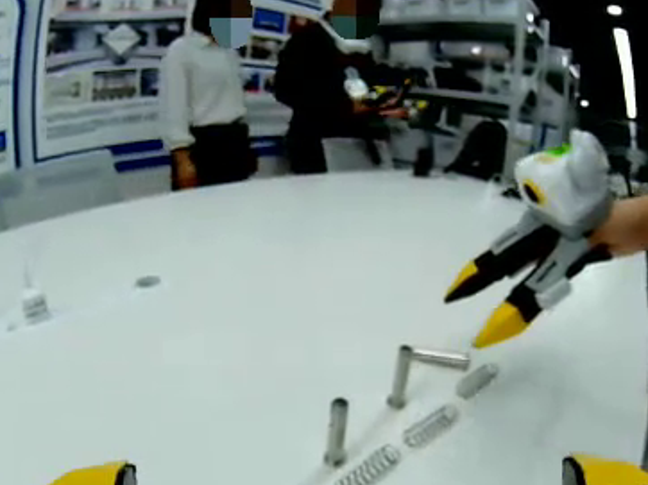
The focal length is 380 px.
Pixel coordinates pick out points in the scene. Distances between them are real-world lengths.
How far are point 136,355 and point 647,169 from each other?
5.034m

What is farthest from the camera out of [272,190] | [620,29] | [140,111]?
[620,29]

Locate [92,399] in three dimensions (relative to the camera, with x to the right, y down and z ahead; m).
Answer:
(-0.209, 0.132, 0.271)

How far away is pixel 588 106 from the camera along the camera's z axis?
3.530 metres

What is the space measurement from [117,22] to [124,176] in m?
0.919

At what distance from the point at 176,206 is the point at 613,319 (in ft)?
3.163

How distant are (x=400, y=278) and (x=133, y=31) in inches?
82.74

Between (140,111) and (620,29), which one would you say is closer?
(140,111)

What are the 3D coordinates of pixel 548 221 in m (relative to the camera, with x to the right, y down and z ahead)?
(0.200, -0.024, 0.298)

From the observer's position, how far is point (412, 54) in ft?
10.770

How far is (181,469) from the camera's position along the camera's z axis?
0.219 meters

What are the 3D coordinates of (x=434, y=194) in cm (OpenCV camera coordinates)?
(36.6, -16.8, 123.3)

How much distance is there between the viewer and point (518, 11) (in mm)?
1867

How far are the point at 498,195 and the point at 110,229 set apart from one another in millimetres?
1295

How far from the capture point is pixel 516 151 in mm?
2107

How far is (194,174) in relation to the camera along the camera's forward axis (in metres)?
1.344

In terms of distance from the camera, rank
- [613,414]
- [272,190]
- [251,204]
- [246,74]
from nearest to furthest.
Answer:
[613,414], [251,204], [272,190], [246,74]

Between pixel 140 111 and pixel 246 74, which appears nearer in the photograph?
pixel 140 111

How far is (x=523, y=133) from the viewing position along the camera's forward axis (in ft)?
8.040

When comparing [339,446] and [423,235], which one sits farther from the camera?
[423,235]

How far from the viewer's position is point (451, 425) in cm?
27.4

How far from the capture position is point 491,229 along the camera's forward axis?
0.867m

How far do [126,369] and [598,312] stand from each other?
645 mm
